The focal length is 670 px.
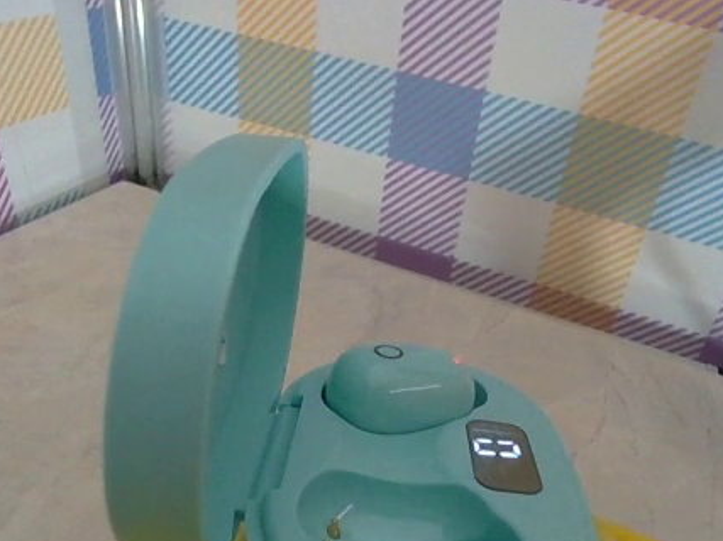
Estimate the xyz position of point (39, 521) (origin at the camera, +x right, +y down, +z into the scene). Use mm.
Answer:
(-176, 138, 369)

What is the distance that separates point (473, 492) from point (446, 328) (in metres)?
0.49

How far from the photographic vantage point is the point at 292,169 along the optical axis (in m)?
0.08

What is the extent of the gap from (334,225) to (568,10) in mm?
326

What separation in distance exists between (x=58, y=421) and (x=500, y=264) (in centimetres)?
42.8

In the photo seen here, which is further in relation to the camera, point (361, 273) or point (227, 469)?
point (361, 273)

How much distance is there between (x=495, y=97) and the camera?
0.61 metres

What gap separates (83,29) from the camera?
695 mm

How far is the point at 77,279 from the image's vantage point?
0.58m

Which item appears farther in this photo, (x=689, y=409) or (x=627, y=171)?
(x=627, y=171)

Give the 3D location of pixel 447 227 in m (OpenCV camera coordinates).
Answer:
(0.090, -0.044, 0.688)

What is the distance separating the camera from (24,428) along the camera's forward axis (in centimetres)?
42.8

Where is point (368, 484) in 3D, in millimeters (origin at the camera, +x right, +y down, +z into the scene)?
(1, 25, 77)

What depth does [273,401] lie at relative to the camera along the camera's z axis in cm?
9.2

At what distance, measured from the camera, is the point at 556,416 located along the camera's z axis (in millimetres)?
477

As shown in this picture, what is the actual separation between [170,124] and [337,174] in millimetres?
213

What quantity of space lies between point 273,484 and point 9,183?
67.4cm

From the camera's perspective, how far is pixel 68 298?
1.814ft

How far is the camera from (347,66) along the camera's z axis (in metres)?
0.66

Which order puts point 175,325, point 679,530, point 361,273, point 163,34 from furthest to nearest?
point 163,34, point 361,273, point 679,530, point 175,325

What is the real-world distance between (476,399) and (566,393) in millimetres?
434

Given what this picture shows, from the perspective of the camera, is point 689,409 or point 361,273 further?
point 361,273

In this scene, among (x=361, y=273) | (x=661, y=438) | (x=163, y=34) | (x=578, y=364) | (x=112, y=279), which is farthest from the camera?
(x=163, y=34)
